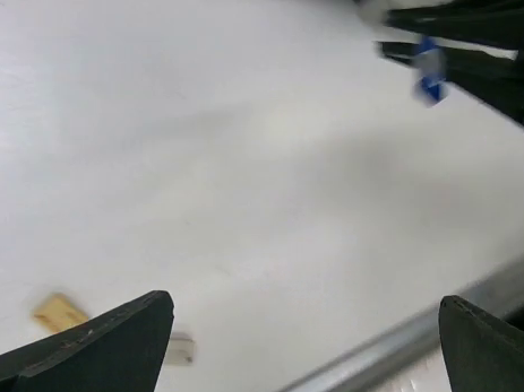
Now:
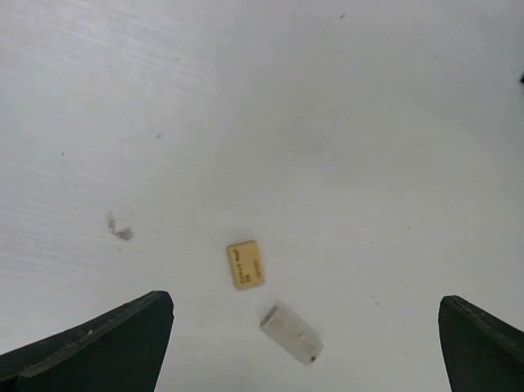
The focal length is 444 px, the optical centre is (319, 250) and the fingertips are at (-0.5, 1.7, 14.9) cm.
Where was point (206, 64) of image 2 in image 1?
out of view
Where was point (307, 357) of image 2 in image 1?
[183, 360]
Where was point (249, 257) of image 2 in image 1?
[60, 312]
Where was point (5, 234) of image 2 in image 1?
out of view
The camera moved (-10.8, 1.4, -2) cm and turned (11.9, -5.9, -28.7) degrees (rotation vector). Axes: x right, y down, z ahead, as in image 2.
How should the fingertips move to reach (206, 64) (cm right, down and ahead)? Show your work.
In image 1: out of view, so can't triangulate
Depth ≈ 31.6 cm
Right of the camera ≈ -8.1 cm
Down from the camera ≈ -13.4 cm
From the fingertips = (right, down, depth) − fingertips = (-8.1, -13.4, 31.6) − (-0.5, 1.7, 14.9) = (-7.6, -15.1, 16.7) cm
If I closed now, would that point be between the fingertips? no
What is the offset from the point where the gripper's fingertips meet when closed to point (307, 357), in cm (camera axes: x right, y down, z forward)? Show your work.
In image 1: (183, 360)
Lens distortion: small
Corrected for the turn = (183, 360) rotated by (-11.9, 5.9, 28.7) degrees = (164, 383)
Disparity in x = 164 − 307 = -143 px
Pixels from centre = 164 − 319 = -155 px
Depth = (focal length × move right − pixels from centre × move ahead) ÷ disparity = (444 × (-10.8) − (-155) × (-2)) ÷ (-143) = (-4795.2 − 310) ÷ (-143) = -5105.2 ÷ (-143) = 35.7 cm
Right of the camera = (x − centre x) × depth ÷ focal length = (307 − 319) × 35.7 ÷ 444 = -1.0 cm
Down from the camera = (y − centre y) × depth ÷ focal length = (357 − 250) × 35.7 ÷ 444 = 8.6 cm
From the fingertips = (right, down, depth) − fingertips = (-1.0, 8.6, 35.7) − (-0.5, 1.7, 14.9) = (-0.5, 6.9, 20.8) cm
If I closed now, would that point be between the fingertips? no
